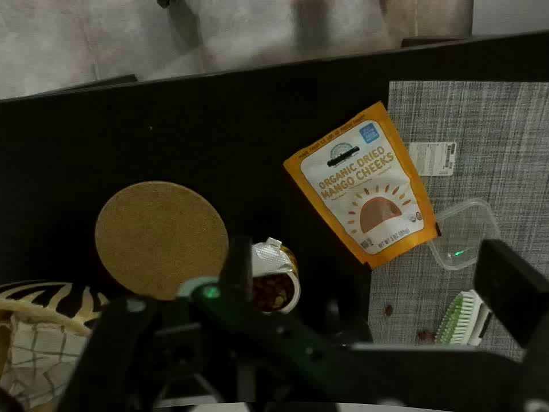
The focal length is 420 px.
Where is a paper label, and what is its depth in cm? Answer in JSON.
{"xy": [433, 159], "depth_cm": 54.7}
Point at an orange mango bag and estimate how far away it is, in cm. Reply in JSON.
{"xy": [366, 183], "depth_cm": 53.9}
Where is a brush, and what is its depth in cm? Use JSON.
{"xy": [464, 317], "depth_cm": 60.3}
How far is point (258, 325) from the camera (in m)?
0.094
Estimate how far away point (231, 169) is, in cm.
55.1
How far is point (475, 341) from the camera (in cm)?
62.2
